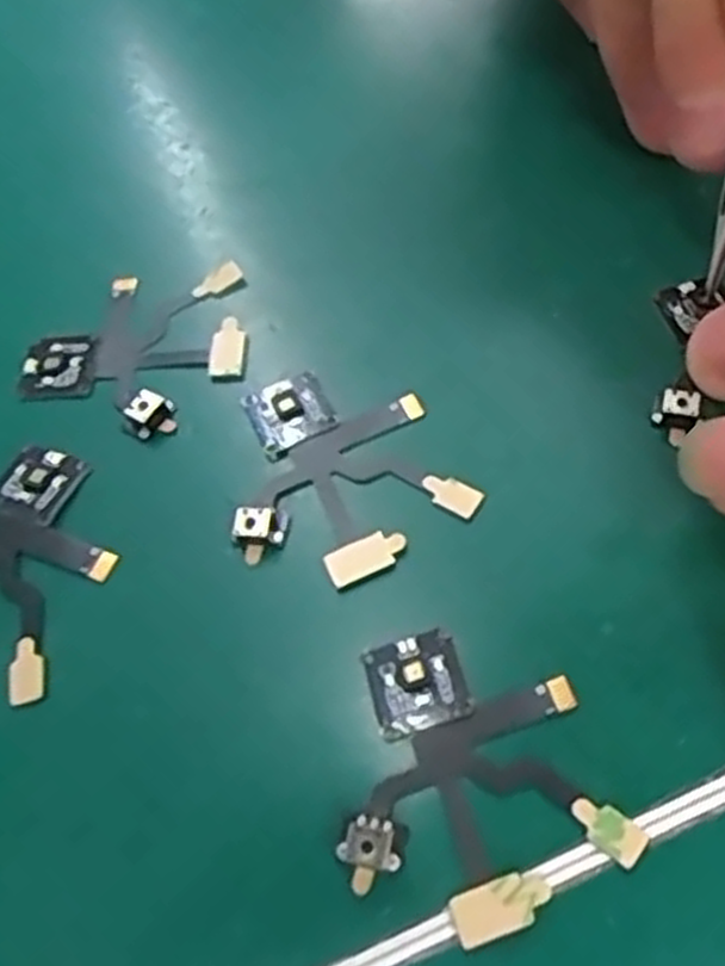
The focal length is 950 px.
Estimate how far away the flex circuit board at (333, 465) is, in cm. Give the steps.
Opposite edges: (236, 508), (480, 507)
True size ≈ 3.5 cm
Apparent size = sqrt((480 - 236)^2 + (508 - 507)^2) = 244 px
Depth = focal length * true size / apparent size = 950 * 3.5 / 244 = 13.6 cm
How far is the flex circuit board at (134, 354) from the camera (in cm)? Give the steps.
Opposite edges: (20, 368), (245, 334)
True size ≈ 3.6 cm
Apparent size = sqrt((245 - 20)^2 + (368 - 334)^2) = 228 px
Depth = focal length * true size / apparent size = 950 * 3.6 / 228 = 15.0 cm
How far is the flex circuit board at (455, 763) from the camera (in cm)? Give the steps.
Opposite edges: (453, 646), (453, 925)
True size ≈ 3.3 cm
Apparent size = 925 - 646 = 279 px
Depth = focal length * true size / apparent size = 950 * 3.3 / 279 = 11.2 cm
